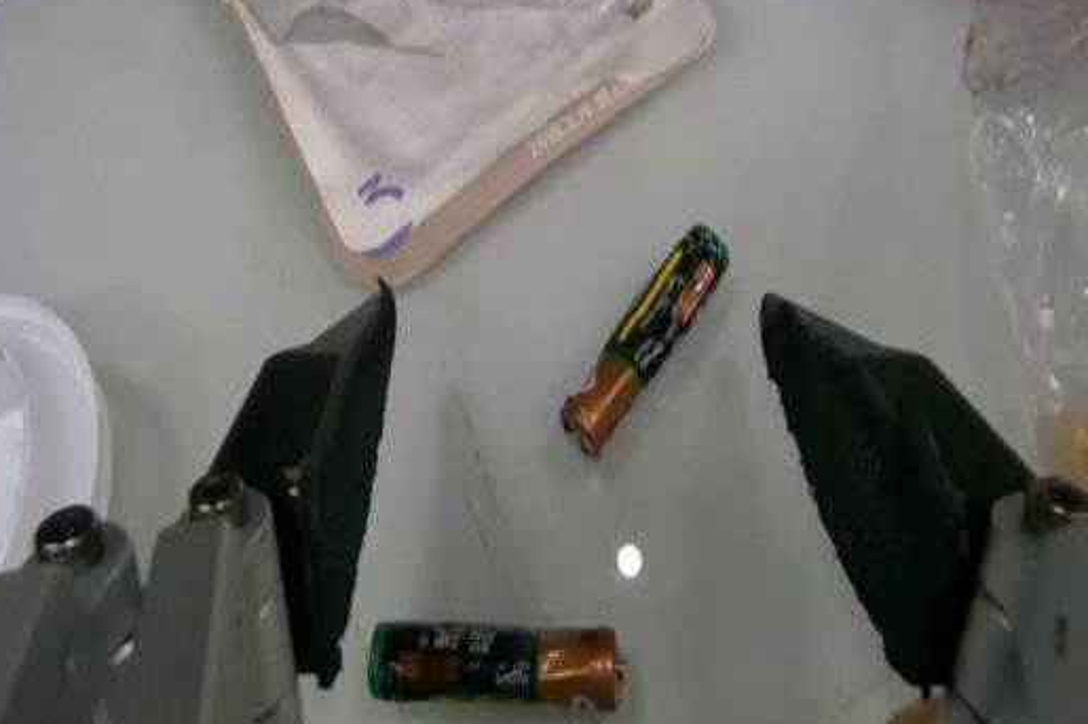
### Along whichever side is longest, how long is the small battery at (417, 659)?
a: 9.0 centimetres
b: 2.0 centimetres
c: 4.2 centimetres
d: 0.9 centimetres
c

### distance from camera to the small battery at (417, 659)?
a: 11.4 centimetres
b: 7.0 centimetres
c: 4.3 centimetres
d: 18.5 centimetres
a

